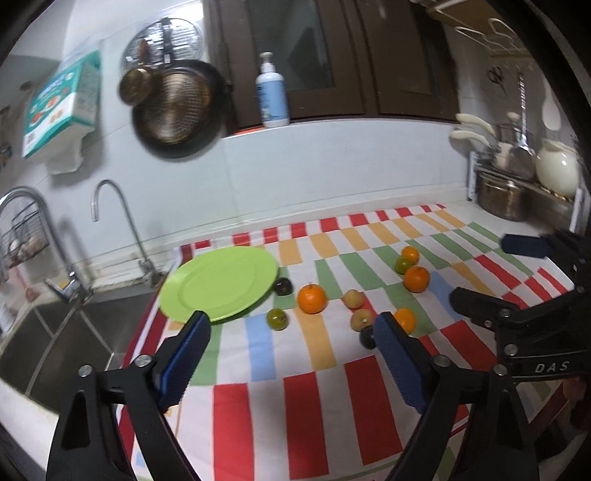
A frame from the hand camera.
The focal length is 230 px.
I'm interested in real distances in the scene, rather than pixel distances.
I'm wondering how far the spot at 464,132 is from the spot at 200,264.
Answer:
77.2 centimetres
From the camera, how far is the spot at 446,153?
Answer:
54.6 centimetres
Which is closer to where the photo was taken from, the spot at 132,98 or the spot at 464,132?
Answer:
The spot at 132,98
